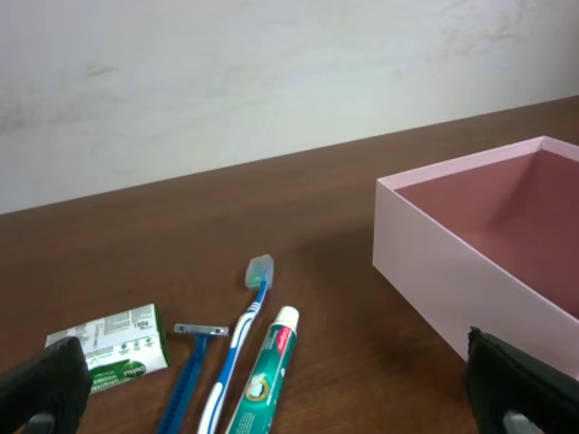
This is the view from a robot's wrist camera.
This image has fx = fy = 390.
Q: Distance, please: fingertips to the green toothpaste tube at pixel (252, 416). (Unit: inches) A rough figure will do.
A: 7
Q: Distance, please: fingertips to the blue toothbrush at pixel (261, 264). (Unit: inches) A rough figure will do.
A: 11
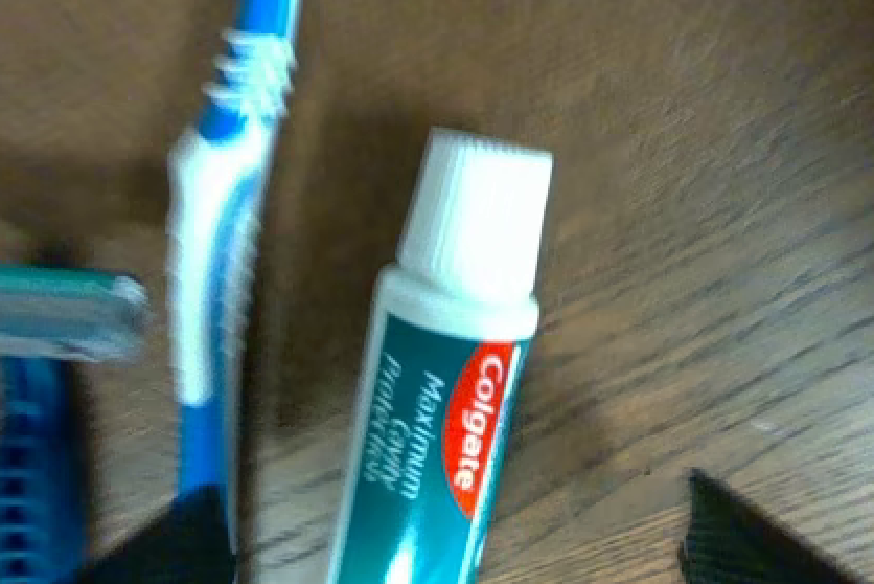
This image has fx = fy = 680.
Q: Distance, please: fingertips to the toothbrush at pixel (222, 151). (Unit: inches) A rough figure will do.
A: 2
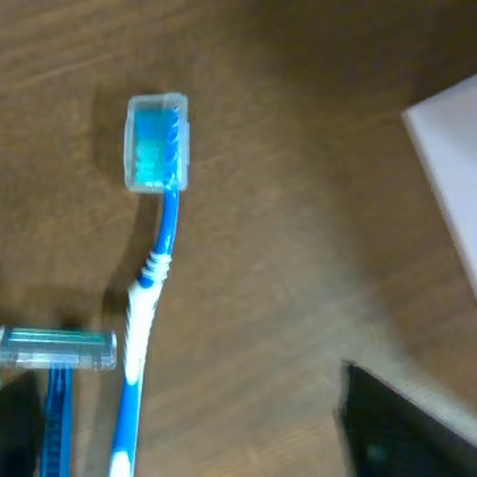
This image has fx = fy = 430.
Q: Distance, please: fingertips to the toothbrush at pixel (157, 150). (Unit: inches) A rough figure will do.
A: 4
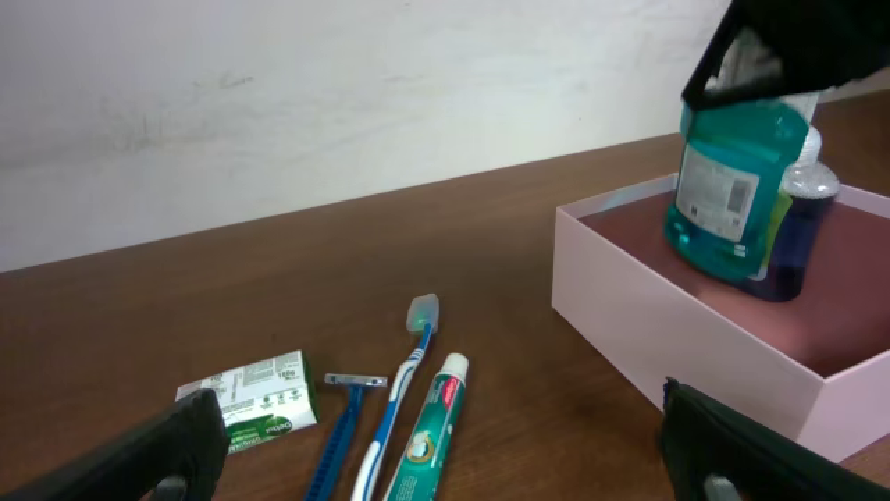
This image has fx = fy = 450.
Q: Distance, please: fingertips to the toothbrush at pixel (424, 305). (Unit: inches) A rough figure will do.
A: 11
